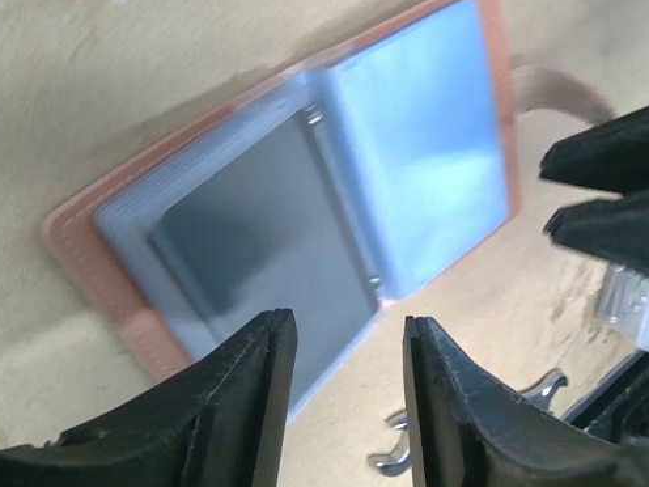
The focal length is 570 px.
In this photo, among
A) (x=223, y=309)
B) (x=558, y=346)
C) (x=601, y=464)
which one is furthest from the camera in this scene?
(x=558, y=346)

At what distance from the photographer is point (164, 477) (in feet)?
0.202

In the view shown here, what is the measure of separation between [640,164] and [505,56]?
73 mm

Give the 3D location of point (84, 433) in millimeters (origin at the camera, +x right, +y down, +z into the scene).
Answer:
(-30, 24, 74)

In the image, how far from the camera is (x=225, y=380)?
0.315ft

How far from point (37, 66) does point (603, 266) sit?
334 millimetres

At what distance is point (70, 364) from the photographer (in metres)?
0.159

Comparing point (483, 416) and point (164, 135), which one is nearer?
point (483, 416)

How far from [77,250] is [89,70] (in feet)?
0.143

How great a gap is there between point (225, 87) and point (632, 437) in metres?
0.481

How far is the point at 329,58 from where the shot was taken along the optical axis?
0.170 meters

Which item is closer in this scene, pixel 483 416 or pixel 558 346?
pixel 483 416

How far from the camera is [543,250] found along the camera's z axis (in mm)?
295

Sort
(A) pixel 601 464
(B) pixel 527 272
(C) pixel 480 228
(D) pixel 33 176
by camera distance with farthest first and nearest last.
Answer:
(B) pixel 527 272 → (C) pixel 480 228 → (D) pixel 33 176 → (A) pixel 601 464

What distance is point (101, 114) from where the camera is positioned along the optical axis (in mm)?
142

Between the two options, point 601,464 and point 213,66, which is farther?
point 213,66

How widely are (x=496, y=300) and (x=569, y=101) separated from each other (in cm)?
10.5

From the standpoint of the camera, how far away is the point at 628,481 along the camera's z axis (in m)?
0.030

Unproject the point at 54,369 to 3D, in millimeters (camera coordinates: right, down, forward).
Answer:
(-71, 33, 157)

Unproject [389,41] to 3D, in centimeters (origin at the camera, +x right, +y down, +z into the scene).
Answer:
(2.0, -6.1, 16.8)

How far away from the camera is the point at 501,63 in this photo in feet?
0.722

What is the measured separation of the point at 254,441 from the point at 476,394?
4.3 cm

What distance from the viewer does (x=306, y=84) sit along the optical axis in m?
0.165
